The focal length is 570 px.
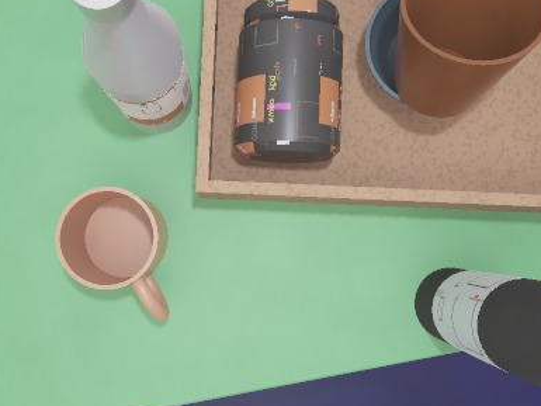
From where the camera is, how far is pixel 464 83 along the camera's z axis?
0.367 meters

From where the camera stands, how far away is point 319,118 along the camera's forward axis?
1.329 feet

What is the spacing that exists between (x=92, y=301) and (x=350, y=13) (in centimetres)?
32.4

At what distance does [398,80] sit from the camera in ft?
1.371

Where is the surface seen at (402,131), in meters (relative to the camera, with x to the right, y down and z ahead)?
(0.109, -0.060, 0.487)

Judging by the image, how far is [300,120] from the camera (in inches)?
15.73

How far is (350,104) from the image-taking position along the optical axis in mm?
485

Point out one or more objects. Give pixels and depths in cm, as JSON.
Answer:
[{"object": "mug", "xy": [114, 243], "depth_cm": 46.1}, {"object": "cup", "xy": [465, 25], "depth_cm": 41.9}, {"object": "bottle", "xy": [129, 41], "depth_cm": 28.9}]

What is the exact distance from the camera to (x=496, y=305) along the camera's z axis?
1.155 ft

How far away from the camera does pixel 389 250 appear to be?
0.484m

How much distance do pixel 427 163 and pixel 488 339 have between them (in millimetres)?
175

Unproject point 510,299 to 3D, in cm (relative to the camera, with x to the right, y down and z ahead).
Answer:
(13.7, 5.6, 34.5)

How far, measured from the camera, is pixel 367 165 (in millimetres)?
483
